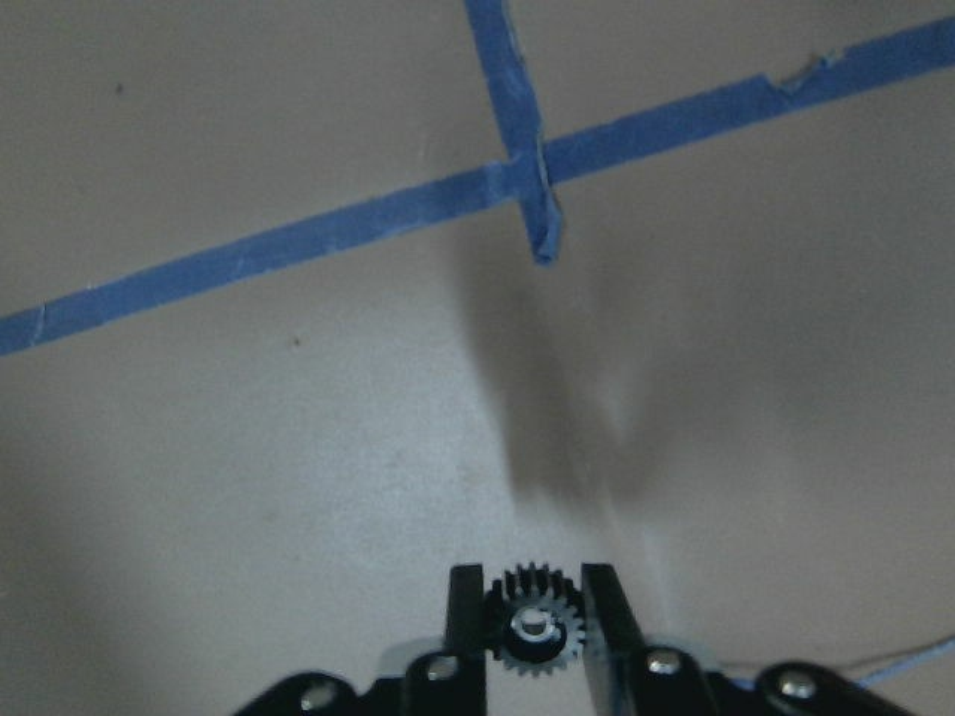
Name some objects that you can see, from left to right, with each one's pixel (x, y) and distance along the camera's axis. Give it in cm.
1. blue tape: [512, 94], 15.9 cm
2. blue tape: [913, 52], 14.8 cm
3. blue tape: [934, 651], 18.0 cm

